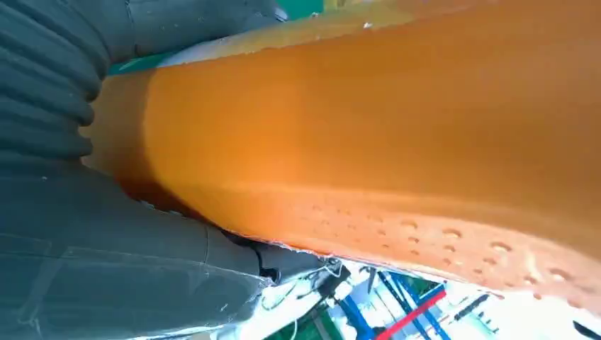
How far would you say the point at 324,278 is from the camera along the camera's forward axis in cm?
100.1

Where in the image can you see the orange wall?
(369, 142)
